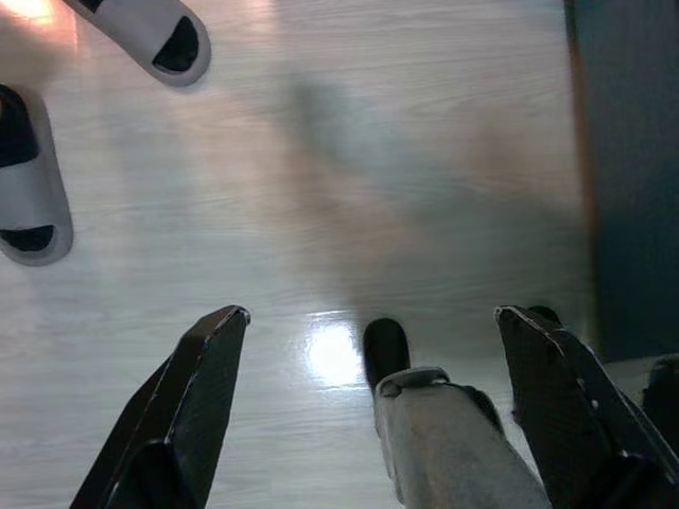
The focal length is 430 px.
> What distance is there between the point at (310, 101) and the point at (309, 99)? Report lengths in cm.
0.4 centimeters
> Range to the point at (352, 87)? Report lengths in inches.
26.1 inches
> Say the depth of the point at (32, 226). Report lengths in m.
0.622 meters
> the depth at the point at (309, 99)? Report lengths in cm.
66.5 centimeters
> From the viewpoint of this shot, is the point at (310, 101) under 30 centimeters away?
no
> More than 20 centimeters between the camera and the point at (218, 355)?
no
